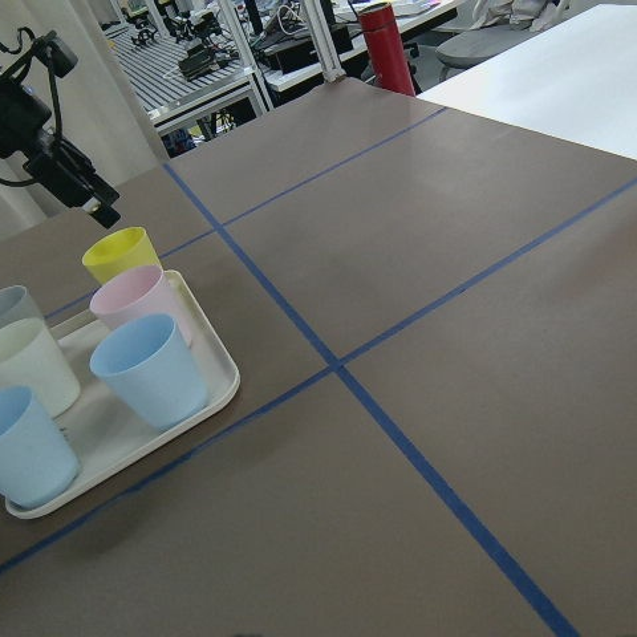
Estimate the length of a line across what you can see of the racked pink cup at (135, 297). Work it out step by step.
Actual size ≈ 8.2 cm
Endpoints: (98, 290), (181, 307)
Size in the image = √((181 − 98)² + (307 − 290)²) = 85 px
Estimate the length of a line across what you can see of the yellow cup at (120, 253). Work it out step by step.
Actual size ≈ 7.6 cm
Endpoints: (83, 265), (152, 244)
Size in the image = √((152 − 83)² + (265 − 244)²) = 72 px
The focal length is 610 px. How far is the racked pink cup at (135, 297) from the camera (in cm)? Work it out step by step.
Depth = focal length × actual size ÷ size in the image = 610 × 8.2 ÷ 85 = 58.8 cm
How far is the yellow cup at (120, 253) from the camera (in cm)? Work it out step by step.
Depth = focal length × actual size ÷ size in the image = 610 × 7.6 ÷ 72 = 64.4 cm
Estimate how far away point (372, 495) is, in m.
0.425
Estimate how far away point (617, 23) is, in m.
1.306
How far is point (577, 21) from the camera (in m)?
1.391
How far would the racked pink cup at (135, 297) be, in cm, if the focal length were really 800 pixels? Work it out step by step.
Depth = focal length × actual size ÷ size in the image = 800 × 8.2 ÷ 85 = 77.2 cm
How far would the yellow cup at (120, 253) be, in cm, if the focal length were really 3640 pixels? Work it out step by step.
Depth = focal length × actual size ÷ size in the image = 3640 × 7.6 ÷ 72 = 384.2 cm
